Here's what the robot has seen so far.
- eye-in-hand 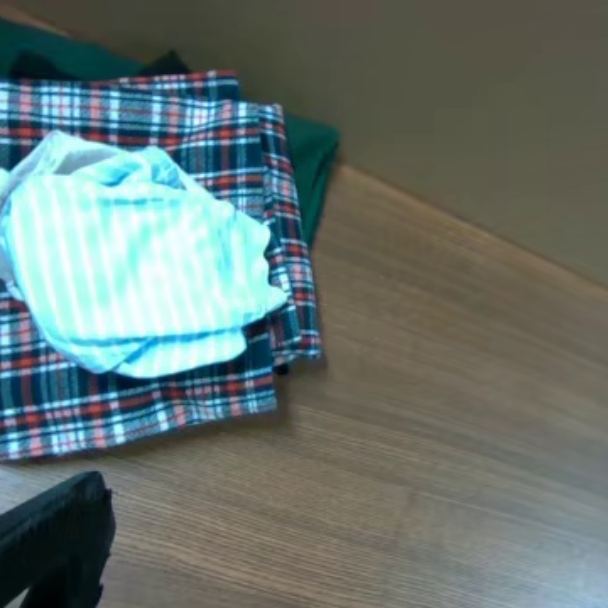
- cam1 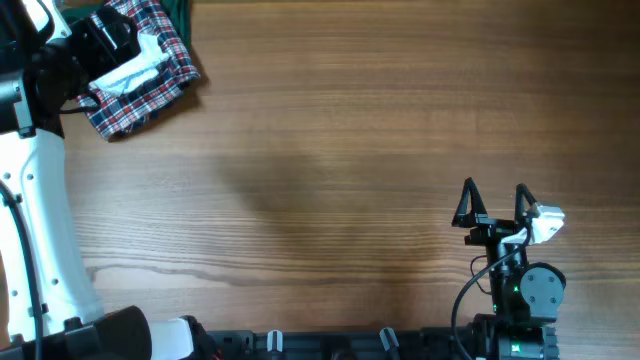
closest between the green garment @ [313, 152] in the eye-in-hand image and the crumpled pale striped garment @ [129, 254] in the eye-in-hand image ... the crumpled pale striped garment
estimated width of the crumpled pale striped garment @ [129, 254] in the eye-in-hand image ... 18.2 centimeters
